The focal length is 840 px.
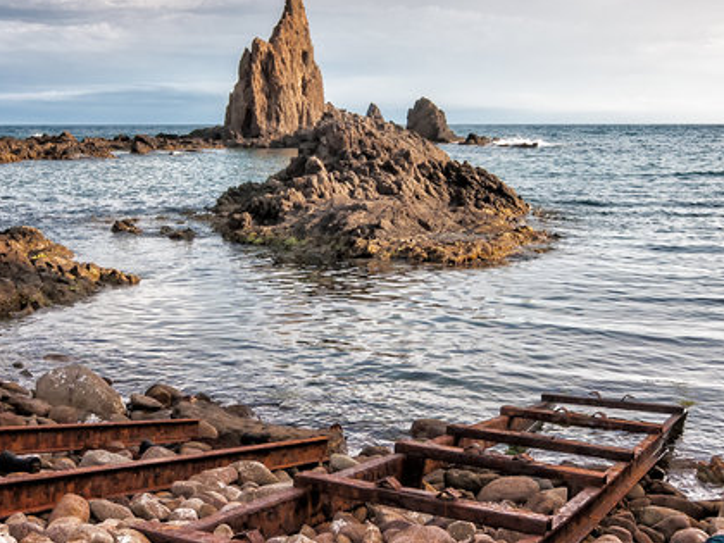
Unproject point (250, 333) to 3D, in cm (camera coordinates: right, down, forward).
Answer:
(-178, 100, 1364)

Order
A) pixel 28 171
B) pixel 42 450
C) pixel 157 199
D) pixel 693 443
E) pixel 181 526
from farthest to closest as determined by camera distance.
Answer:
1. pixel 28 171
2. pixel 157 199
3. pixel 693 443
4. pixel 42 450
5. pixel 181 526

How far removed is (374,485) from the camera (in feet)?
17.2

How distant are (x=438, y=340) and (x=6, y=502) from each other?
8.60 m

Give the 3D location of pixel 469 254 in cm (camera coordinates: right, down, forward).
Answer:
(282, -45, 2178)

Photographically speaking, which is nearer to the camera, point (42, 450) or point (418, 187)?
point (42, 450)

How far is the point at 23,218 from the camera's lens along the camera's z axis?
31.6 meters

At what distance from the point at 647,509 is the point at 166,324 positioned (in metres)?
10.1

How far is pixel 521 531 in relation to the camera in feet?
15.2

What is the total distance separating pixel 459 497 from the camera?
6087mm

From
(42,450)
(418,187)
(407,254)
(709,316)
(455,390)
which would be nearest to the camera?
(42,450)

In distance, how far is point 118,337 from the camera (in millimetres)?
13428

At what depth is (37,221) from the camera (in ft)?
102

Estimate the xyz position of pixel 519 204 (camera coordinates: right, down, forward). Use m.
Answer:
(6.23, -2.64, 32.80)

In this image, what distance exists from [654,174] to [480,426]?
172 feet

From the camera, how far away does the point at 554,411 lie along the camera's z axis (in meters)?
8.20

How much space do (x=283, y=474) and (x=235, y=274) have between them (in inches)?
528

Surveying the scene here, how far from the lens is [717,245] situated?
2443 centimetres

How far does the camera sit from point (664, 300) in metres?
16.2

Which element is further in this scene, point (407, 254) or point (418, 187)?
point (418, 187)

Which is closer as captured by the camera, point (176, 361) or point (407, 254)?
point (176, 361)

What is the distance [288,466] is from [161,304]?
31.5ft

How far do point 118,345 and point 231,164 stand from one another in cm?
5824
